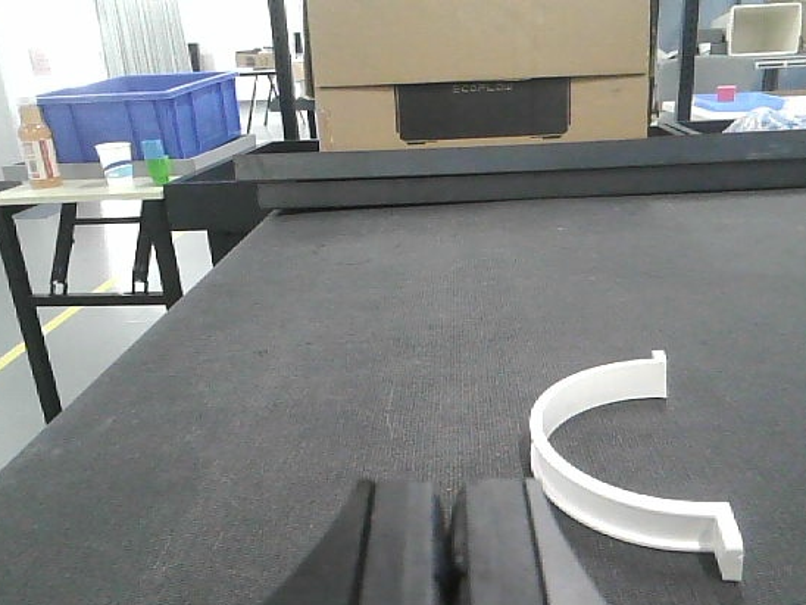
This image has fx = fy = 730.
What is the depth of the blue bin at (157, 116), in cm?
172.5
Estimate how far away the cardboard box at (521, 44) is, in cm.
98.9
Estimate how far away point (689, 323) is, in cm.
59.2
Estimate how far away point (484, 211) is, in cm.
100.0
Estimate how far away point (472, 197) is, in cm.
104.6
